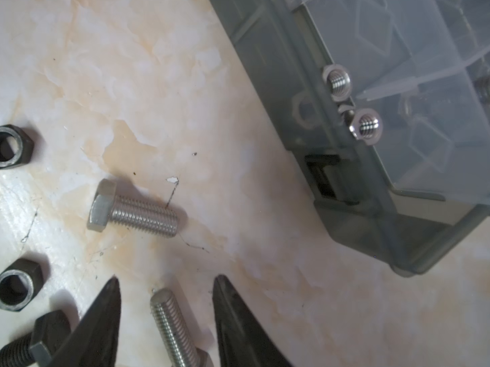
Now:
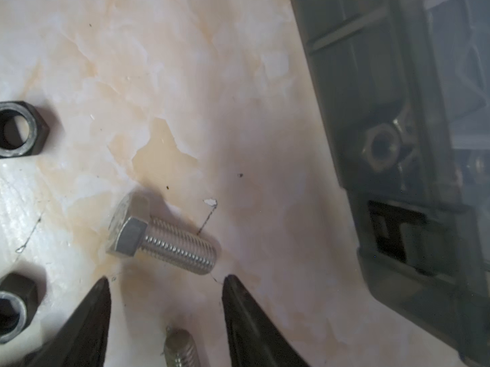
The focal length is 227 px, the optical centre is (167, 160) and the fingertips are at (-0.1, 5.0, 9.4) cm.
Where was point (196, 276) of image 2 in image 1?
[167, 240]
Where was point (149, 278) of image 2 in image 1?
[131, 249]
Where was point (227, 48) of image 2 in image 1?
[166, 54]
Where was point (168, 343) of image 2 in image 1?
[152, 300]
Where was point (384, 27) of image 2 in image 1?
[267, 17]
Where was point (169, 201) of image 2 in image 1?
[138, 184]
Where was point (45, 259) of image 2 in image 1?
[44, 245]
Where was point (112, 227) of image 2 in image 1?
[90, 210]
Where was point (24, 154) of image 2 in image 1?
[15, 163]
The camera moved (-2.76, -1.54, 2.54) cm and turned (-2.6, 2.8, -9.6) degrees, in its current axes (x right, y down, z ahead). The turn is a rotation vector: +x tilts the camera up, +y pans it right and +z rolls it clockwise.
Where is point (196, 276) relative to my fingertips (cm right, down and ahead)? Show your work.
Same point in image 1: (167, 240)
Lens distortion: small
Without the rotation = (167, 240) rotated by (2.6, -2.8, 9.6) degrees = (144, 227)
Disparity in x = 144 − 196 = -52 px
Pixels from centre = 144 − 167 = -23 px
Depth = (focal length × move right − pixels from centre × move ahead) / disparity = (227 × (-2.76) − (-23) × 2.54) / (-52) = (-626.52 − (-58.42)) / (-52) = -568.1 / (-52) = 10.9 cm
Right of the camera ≈ 1.4 cm
Down from the camera ≈ 5.3 cm
Offset = (right, down, depth) − fingertips = (1.4, 5.3, 10.9) − (-0.1, 5.0, 9.4) = (1.5, 0.3, 1.5) cm
Between the fingers? maybe
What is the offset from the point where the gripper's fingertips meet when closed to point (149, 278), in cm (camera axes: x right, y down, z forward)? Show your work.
Same point in image 1: (131, 249)
Lens distortion: small
Without the rotation = (131, 249) rotated by (2.6, -2.8, 9.6) degrees = (107, 230)
Disparity in y = 230 − 278 = -48 px
Pixels from centre = 230 − 160 = 70 px
Depth = (focal length × move down − pixels from centre × move ahead) / disparity = (227 × (-1.54) − 70 × 2.54) / (-48) = (-349.58 − 177.8) / (-48) = -527.38 / (-48) = 11.0 cm
Right of the camera ≈ -0.9 cm
Down from the camera ≈ 5.4 cm
Offset = (right, down, depth) − fingertips = (-0.9, 5.4, 11.0) − (-0.1, 5.0, 9.4) = (-0.8, 0.4, 1.6) cm
Between the fingers? maybe
